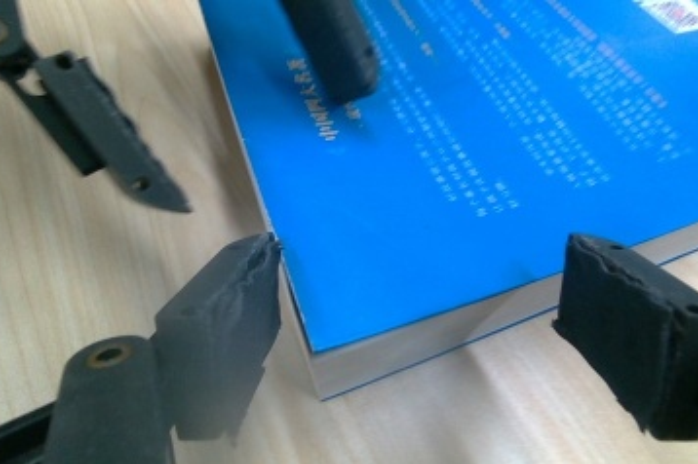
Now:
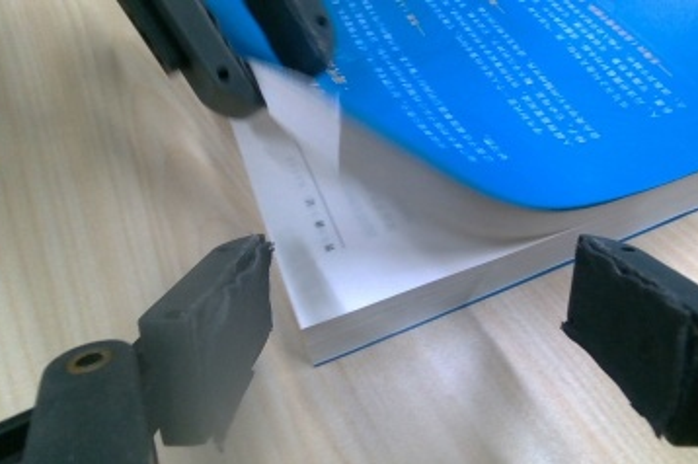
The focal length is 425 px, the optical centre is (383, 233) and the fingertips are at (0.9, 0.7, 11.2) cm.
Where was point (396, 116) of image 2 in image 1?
[409, 156]
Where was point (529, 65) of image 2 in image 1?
[541, 101]
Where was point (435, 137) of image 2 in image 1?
[447, 185]
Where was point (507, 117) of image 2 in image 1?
[520, 157]
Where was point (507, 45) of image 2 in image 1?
[521, 80]
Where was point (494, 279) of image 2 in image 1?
[500, 315]
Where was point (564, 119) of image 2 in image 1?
[575, 160]
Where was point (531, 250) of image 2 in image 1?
[536, 287]
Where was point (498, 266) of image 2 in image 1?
[504, 301]
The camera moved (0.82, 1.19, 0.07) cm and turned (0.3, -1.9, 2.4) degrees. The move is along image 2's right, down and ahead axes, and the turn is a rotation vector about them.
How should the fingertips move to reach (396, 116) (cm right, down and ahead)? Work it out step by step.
Match in image 1: (409, 156)
Lens distortion: small
With the camera's turn undone = (409, 156) rotated by (-0.3, 1.9, -2.4) degrees = (420, 157)
Shift in y = 157 − 116 = 41 px
Pixels from centre = 157 − 233 = -76 px
Depth = (focal length × move down − pixels from centre × move ahead) / shift = (425 × 1.19 − (-76) × 0.07) / 41 = (505.75 − (-5.32)) / 41 = 511.07 / 41 = 12.5 cm
Right of the camera = (x − centre x) × depth / focal length = (396 − 383) × 12.5 / 425 = 0.4 cm
Down from the camera = (y − centre y) × depth / focal length = (116 − 233) × 12.5 / 425 = -3.4 cm
From the fingertips = (right, down, depth) − fingertips = (0.4, -3.4, 12.5) − (0.9, 0.7, 11.2) = (-0.5, -4.1, 1.3) cm
Would closing now pinch that exact spot? no
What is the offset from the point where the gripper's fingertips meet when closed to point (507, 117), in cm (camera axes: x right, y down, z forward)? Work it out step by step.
Match in image 1: (520, 157)
Lens distortion: small
With the camera's turn undone = (520, 157) rotated by (-0.3, 1.9, -2.4) degrees = (532, 152)
Shift in y = 152 − 117 = 35 px
Pixels from centre = 152 − 233 = -81 px
Depth = (focal length × move down − pixels from centre × move ahead) / shift = (425 × 1.19 − (-81) × 0.07) / 35 = (505.75 − (-5.67)) / 35 = 511.42 / 35 = 14.6 cm
Right of the camera = (x − centre x) × depth / focal length = (507 − 383) × 14.6 / 425 = 4.3 cm
Down from the camera = (y − centre y) × depth / focal length = (117 − 233) × 14.6 / 425 = -4.0 cm
From the fingertips = (right, down, depth) − fingertips = (4.3, -4.0, 14.6) − (0.9, 0.7, 11.2) = (3.4, -4.7, 3.4) cm
Would closing now pinch that exact spot? no
